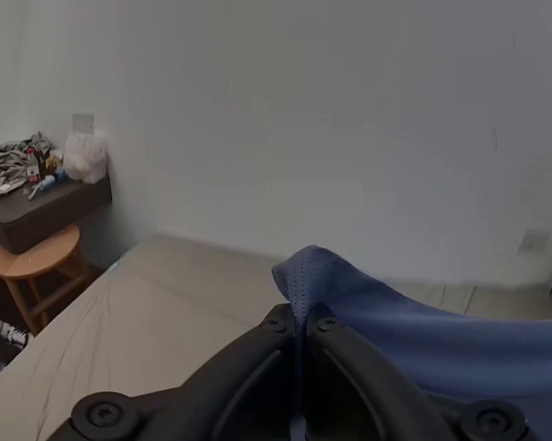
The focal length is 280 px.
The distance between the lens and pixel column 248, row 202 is 108.5 cm.
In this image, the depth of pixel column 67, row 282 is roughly 99.9 cm.
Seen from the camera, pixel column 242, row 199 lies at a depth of 108.5 cm.
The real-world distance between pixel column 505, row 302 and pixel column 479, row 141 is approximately 67.9 cm.
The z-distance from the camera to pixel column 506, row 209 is 84.8 cm.
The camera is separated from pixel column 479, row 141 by 77.7 cm.
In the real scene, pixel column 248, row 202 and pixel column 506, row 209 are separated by 105.3 cm, point to point.
